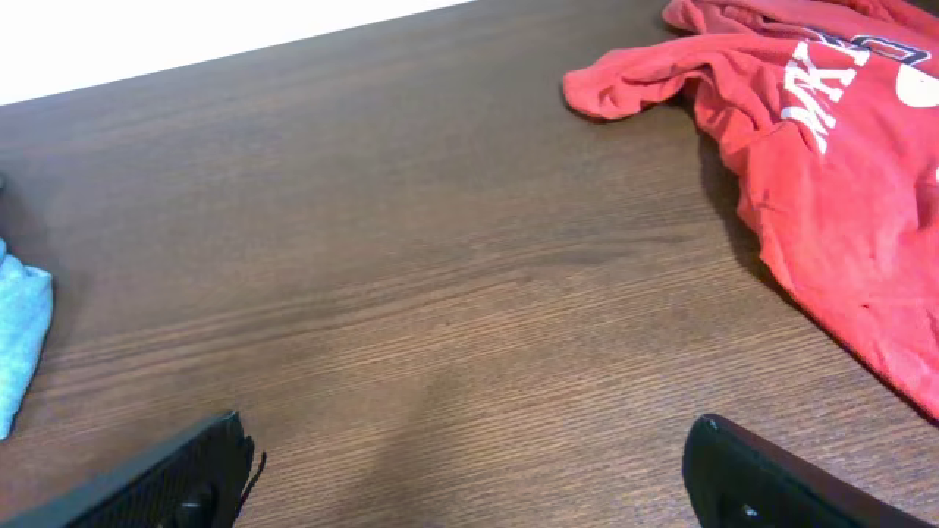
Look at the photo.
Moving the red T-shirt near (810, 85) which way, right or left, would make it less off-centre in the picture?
Left

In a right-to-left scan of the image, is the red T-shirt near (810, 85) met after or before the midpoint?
Before

